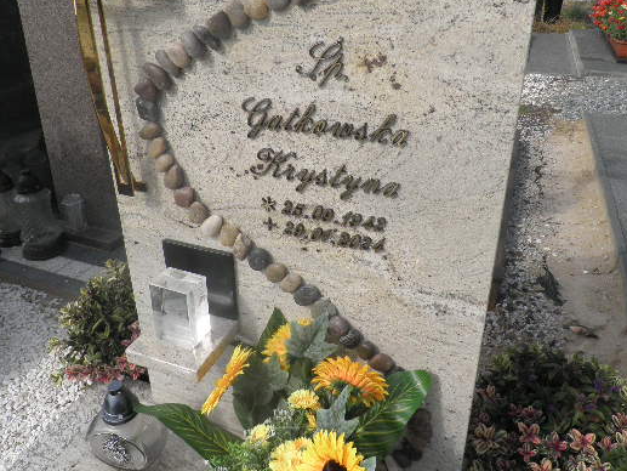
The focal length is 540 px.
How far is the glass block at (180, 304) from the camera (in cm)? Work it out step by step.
Endpoints: (181, 270), (181, 349)
Physical span ≈ 14.5 cm
Span in the image = 349 - 270 = 79 px
Depth = focal length * physical span / span in the image = 540 * 14.5 / 79 = 99.1 cm
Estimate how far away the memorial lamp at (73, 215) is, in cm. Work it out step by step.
Endpoints: (70, 193), (77, 233)
Physical span ≈ 14.8 cm
Span in the image = sqrt((77 - 70)^2 + (233 - 193)^2) = 41 px
Depth = focal length * physical span / span in the image = 540 * 14.8 / 41 = 194.9 cm
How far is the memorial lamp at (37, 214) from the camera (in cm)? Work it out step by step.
Endpoints: (30, 170), (42, 260)
Physical span ≈ 29.3 cm
Span in the image = sqrt((42 - 30)^2 + (260 - 170)^2) = 91 px
Depth = focal length * physical span / span in the image = 540 * 29.3 / 91 = 173.9 cm
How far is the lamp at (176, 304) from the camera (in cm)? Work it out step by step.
Endpoints: (181, 270), (181, 349)
Physical span ≈ 14.5 cm
Span in the image = 349 - 270 = 79 px
Depth = focal length * physical span / span in the image = 540 * 14.5 / 79 = 99.1 cm
